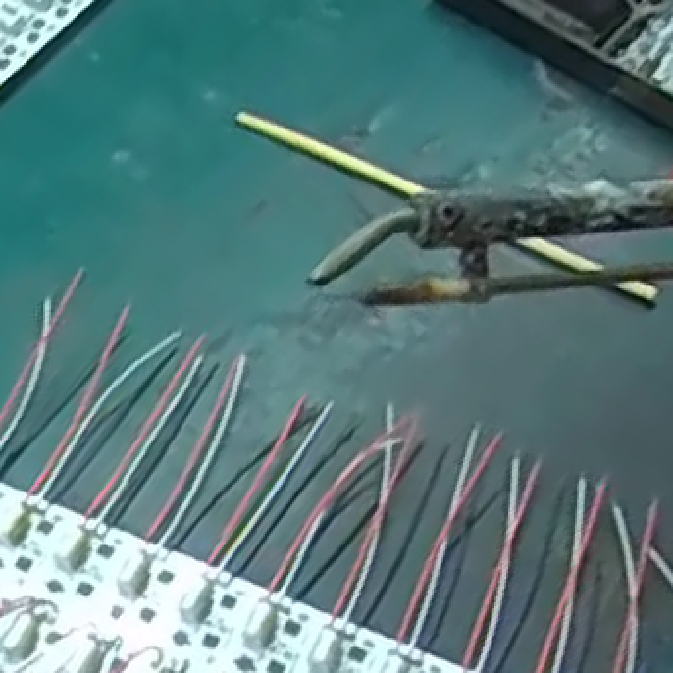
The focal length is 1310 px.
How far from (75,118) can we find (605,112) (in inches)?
9.56

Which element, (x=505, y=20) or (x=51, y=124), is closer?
(x=51, y=124)

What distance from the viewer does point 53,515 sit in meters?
0.44

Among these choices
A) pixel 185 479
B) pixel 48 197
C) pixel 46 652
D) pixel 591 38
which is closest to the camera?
pixel 46 652

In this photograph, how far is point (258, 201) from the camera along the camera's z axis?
0.54 metres

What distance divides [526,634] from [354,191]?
0.20 metres

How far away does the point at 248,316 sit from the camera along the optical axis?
506 mm

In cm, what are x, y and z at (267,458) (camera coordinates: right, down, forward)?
(-2.4, 4.3, 46.2)

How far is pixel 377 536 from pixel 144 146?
0.21 meters

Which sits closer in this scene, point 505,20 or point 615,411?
point 615,411

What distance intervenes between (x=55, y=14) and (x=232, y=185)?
133 millimetres

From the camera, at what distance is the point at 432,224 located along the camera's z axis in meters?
0.31

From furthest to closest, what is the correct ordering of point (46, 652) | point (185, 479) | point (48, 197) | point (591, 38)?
point (591, 38) → point (48, 197) → point (185, 479) → point (46, 652)

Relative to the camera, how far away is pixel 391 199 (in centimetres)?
55.7

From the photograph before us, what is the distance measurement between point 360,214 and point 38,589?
0.683 ft

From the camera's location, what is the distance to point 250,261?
52.9cm

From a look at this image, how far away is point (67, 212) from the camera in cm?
53.8

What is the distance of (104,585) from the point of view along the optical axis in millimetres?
429

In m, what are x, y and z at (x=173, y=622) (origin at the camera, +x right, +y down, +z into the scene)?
(-0.052, 0.092, 0.421)

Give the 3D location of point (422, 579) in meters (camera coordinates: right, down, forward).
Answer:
(0.029, 0.082, 0.443)

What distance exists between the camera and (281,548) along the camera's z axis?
0.45 m

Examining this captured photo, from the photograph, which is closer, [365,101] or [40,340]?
[40,340]

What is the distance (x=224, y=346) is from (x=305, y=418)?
0.04 metres
